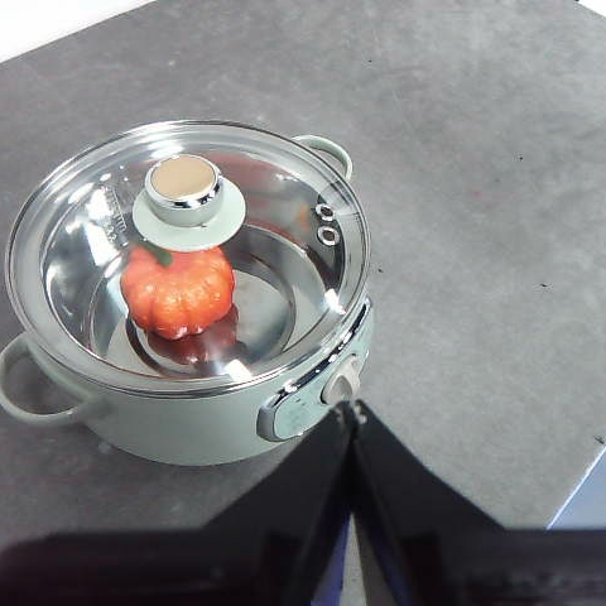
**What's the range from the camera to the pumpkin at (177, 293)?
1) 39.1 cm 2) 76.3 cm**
1

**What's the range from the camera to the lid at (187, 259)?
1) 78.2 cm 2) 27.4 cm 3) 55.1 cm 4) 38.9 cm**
4

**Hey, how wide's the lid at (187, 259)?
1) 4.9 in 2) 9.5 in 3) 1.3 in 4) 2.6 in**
2

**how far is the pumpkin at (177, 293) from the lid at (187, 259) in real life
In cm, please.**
2.4 cm

